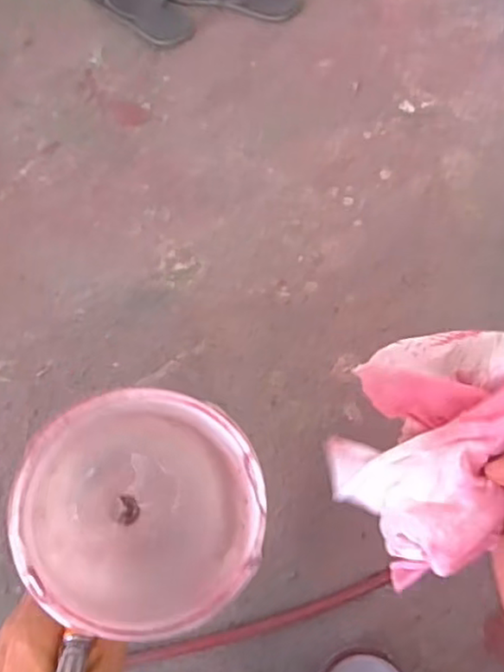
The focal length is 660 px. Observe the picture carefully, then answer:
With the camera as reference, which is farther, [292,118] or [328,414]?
[292,118]

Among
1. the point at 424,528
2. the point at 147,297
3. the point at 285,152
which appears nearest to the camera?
the point at 424,528

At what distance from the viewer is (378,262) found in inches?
36.91

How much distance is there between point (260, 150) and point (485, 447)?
820 millimetres

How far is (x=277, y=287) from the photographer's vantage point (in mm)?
939

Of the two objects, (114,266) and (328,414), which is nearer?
(328,414)

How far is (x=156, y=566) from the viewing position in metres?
0.36

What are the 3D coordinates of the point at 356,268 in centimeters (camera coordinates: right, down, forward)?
(15.1, -9.2, 93.7)

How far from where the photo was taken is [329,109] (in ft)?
3.61

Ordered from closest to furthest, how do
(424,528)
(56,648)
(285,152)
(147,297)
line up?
(424,528) → (56,648) → (147,297) → (285,152)

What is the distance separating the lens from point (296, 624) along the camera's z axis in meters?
0.70

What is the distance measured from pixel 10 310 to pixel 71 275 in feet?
0.32

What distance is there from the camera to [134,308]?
3.145 ft

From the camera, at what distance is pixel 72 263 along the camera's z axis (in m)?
1.02

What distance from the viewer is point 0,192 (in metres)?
1.11

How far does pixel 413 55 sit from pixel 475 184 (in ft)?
0.99

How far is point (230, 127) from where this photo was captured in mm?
1104

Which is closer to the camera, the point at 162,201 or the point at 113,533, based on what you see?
the point at 113,533

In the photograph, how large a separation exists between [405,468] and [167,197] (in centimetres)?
78.6

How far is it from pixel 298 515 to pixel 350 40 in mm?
837

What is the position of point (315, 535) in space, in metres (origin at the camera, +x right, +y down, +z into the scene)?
(0.075, 0.236, 0.752)

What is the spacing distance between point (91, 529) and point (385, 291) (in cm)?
64.0

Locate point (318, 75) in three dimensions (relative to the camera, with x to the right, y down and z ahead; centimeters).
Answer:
(11.7, -42.9, 114.5)
